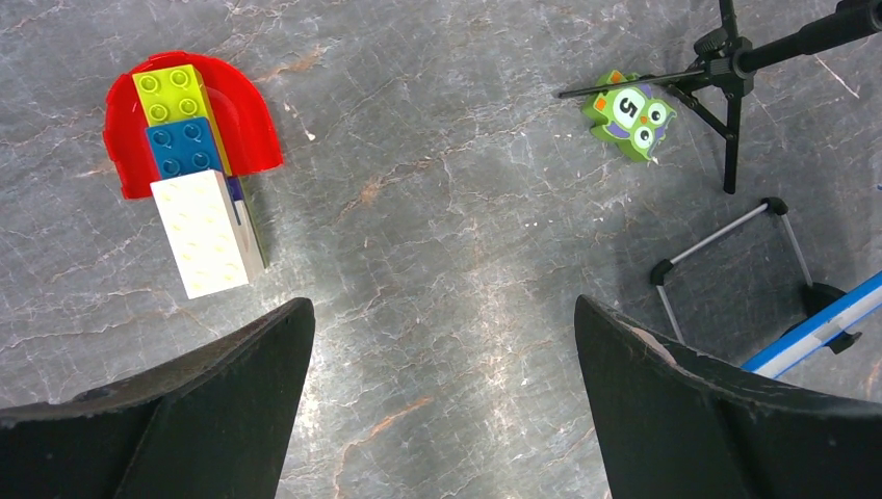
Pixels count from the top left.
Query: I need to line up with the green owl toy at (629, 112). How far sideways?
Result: right by 15 cm
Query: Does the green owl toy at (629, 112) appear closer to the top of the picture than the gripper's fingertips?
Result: yes
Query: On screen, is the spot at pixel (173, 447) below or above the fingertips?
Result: below
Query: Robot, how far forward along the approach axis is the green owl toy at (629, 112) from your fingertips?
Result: 23 cm
